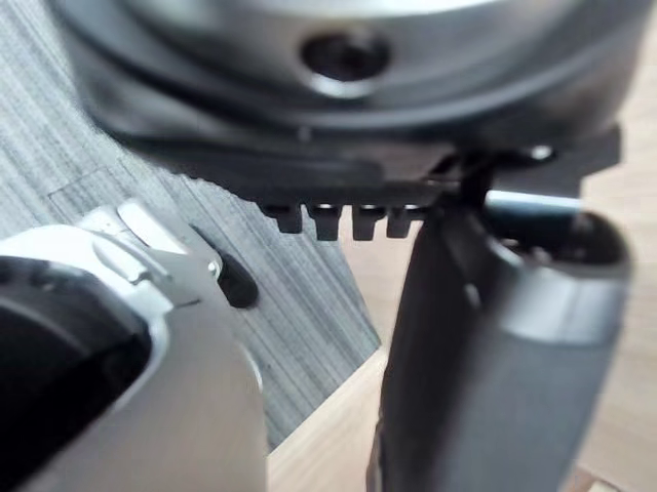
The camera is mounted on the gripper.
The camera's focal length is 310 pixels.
**Question:** Which one's further back, the point at (312, 461) or the point at (243, 414)?
**Answer:** The point at (312, 461).

**Question:** What's the range from the camera to the point at (254, 233)?
**Answer:** 581 mm.

**Question:** What's the distance to the point at (327, 201) from the camera position?
**Answer:** 77 mm.

**Question:** Estimate the camera's range to the point at (25, 244).
**Answer:** 95 mm.

**Question:** In the actual world, the point at (312, 461) is how far from the point at (25, 244)?
**Answer:** 623 mm.

**Question:** If I'm looking through this camera, how far away is the point at (520, 79)?
**Answer:** 38 mm.

**Question:** What's the depth to the point at (310, 98)?
**Answer:** 40 mm.

**Question:** From the point at (520, 79), how far is the point at (254, 233)?
**Answer:** 577 mm.

